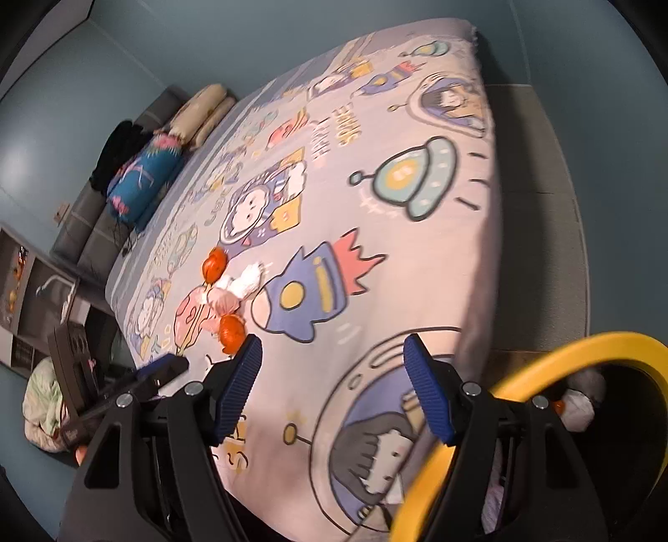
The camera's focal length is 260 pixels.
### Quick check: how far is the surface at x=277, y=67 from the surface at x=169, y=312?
around 1719 millimeters

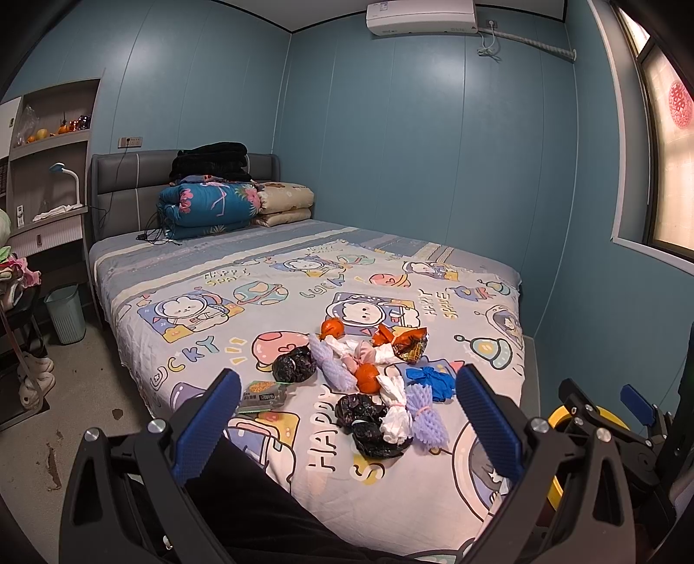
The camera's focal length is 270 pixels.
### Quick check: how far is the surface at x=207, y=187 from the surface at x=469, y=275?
around 1536 millimeters

